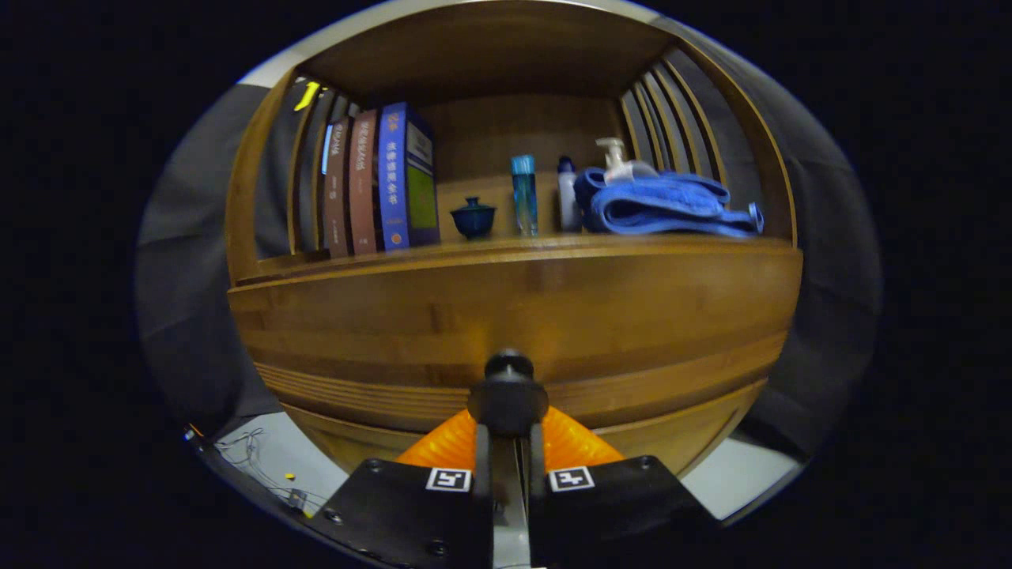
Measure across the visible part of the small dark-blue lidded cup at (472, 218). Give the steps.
True size: about 6.2 cm
Edges: (452, 218), (493, 218)
Size in pixels = 493 - 452 = 41 px
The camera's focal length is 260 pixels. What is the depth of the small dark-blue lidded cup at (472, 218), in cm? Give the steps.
Depth = focal length * true size / size in pixels = 260 * 6.2 / 41 = 39.3 cm
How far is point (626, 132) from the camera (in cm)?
39.9
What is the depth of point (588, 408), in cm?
14.7
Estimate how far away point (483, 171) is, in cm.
44.2
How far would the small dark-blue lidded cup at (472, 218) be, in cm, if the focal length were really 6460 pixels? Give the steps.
Depth = focal length * true size / size in pixels = 6460 * 6.2 / 41 = 976.9 cm
